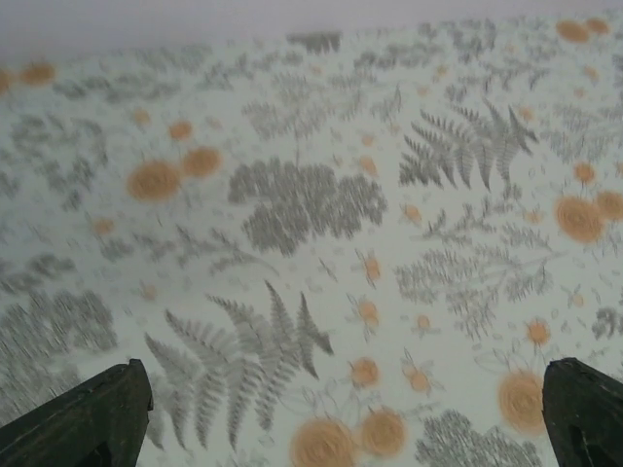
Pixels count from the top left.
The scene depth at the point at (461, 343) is 30.2cm.
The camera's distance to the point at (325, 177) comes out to 35.9cm.
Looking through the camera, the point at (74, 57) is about 39.9cm away.
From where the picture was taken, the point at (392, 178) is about 36.3cm away.
